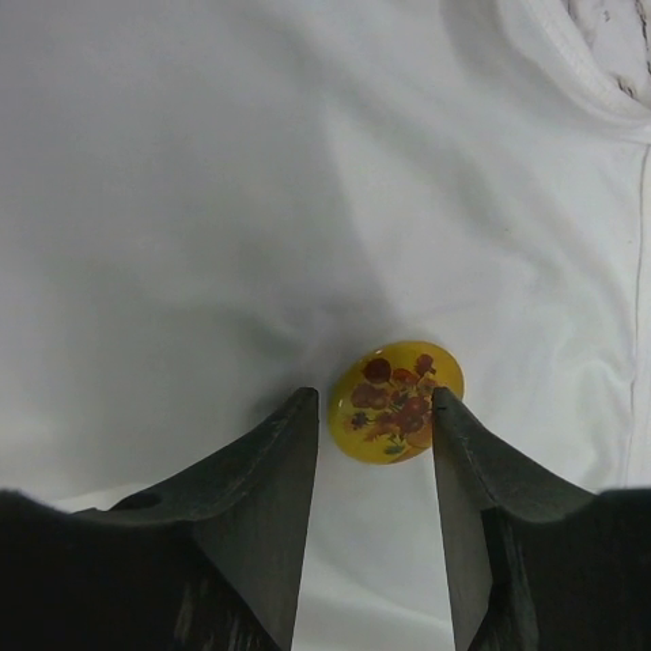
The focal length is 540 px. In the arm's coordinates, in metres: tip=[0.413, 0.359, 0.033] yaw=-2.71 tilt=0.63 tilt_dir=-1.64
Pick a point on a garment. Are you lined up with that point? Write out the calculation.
Garment: at (220, 197)
Spot straight below the gripper: (367, 391)
Gap right in the picture ~ -0.034 m
Gap up in the picture ~ 0.055 m
Picture right, in the arm's axes = (cos(yaw), sin(yaw)) = (cos(-2.71), sin(-2.71)) = (-0.908, -0.418)
Picture up, in the arm's axes = (-sin(yaw), cos(yaw)) = (0.418, -0.908)
Move = gap right * picture right + gap up * picture up = -0.034 * (-0.908, -0.418) + 0.055 * (0.418, -0.908) = (0.054, -0.036) m
Goal = tip + move = (0.413, 0.359) + (0.054, -0.036) = (0.467, 0.323) m
Distance to move = sqrt(0.054**2 + (-0.036)**2) = 0.065 m
Lined up (within 0.02 m)? 0.065 >= 0.02, so no
